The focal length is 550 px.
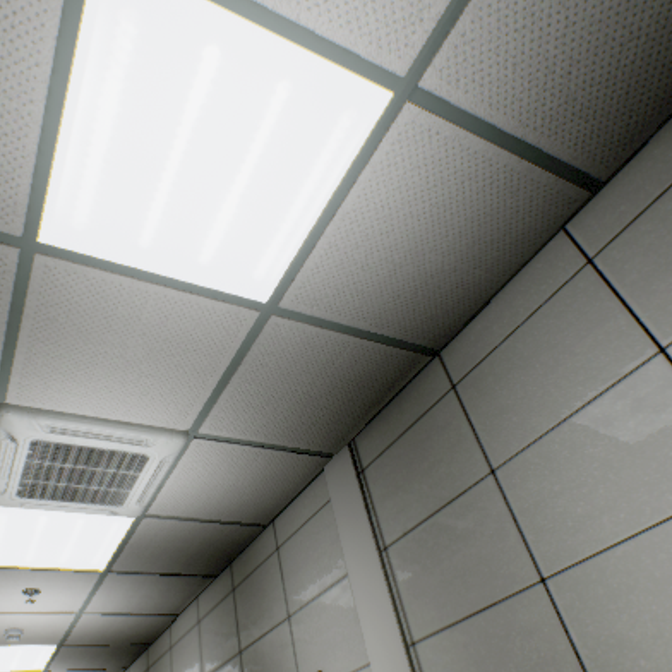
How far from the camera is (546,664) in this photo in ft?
6.80

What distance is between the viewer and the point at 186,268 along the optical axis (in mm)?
2180

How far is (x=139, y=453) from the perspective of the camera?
114 inches

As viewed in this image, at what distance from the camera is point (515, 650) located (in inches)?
86.0

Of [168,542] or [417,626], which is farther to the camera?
[168,542]

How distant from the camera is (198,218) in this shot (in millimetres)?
2037

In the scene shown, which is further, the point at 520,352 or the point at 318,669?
the point at 318,669

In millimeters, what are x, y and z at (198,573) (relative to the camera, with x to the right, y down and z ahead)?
(-1192, 2053, 4423)

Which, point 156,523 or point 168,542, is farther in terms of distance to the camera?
point 168,542

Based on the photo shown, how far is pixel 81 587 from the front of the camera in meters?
4.17

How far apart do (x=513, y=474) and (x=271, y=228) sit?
4.71ft

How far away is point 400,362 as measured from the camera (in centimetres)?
293

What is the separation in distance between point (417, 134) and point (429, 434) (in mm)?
1481

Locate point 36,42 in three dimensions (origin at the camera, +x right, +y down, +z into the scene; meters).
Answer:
(-0.84, -0.82, 1.52)

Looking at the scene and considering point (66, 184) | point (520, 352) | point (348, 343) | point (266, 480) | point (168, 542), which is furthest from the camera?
point (168, 542)

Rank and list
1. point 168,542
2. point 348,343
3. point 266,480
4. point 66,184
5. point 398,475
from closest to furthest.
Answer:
point 66,184 → point 348,343 → point 398,475 → point 266,480 → point 168,542

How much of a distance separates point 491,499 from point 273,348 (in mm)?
1190

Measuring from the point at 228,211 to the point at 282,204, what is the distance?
0.20 metres

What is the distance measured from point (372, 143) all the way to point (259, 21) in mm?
555

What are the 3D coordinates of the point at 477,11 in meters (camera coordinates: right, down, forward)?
(0.40, -0.94, 1.81)

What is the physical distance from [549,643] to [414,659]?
765 millimetres

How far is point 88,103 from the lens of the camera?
5.46 feet

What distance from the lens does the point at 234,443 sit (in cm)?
314
